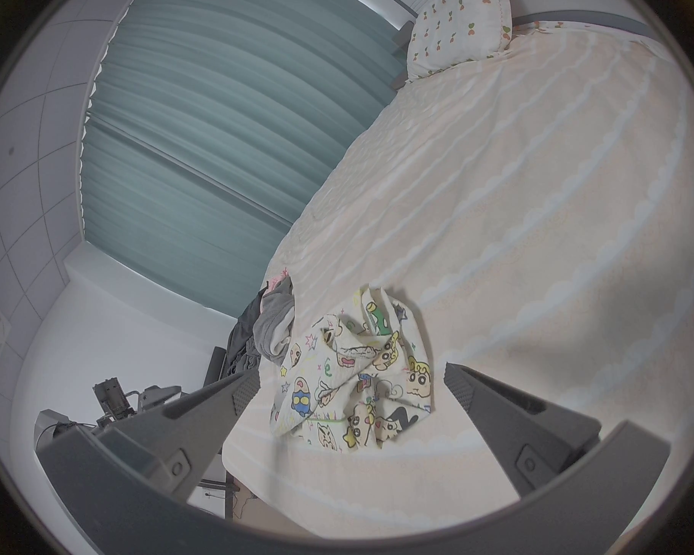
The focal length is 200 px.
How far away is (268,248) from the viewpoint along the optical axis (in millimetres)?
1771

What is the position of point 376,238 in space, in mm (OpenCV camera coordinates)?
(56, -73, 369)

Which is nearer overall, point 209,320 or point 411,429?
point 411,429

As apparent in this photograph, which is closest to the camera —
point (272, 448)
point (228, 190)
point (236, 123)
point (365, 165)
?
point (272, 448)

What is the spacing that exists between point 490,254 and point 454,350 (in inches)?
4.10

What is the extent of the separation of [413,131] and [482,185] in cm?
35.6

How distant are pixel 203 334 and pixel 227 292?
2.120 feet

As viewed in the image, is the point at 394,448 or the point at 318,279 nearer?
the point at 394,448

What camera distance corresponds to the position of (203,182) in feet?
4.19

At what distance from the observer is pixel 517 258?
0.15m

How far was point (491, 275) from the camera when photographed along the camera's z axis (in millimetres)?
169

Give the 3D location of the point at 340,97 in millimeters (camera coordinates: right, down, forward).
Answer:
(-45, -1214, 1038)

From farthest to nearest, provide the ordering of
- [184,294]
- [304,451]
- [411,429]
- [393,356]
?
[184,294], [304,451], [393,356], [411,429]

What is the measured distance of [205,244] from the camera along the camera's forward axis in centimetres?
165.1

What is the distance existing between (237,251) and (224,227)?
27.0cm

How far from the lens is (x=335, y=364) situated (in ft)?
0.70

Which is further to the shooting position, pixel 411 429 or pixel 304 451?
pixel 304 451

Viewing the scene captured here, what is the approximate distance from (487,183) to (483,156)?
58 mm

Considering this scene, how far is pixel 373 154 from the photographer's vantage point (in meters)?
0.64

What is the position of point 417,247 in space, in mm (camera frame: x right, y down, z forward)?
(100, -42, 270)

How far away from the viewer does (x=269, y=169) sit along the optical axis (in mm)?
1326

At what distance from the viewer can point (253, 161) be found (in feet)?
4.14

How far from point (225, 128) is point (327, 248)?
4.515 ft
